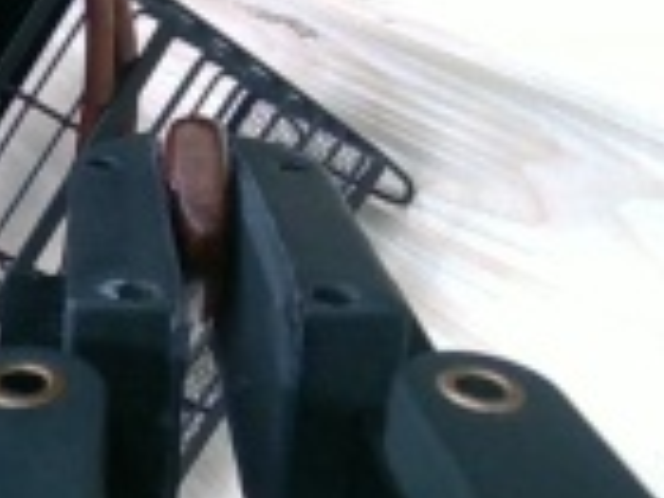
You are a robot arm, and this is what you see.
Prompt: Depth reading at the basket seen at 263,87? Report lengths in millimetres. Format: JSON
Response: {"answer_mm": 342}

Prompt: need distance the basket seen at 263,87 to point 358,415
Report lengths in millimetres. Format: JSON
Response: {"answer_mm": 272}

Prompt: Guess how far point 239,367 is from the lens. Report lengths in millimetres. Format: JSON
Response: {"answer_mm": 95}

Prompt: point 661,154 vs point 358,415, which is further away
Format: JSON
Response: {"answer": "point 661,154"}

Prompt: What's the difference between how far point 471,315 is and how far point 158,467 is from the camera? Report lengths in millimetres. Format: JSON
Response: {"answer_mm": 271}

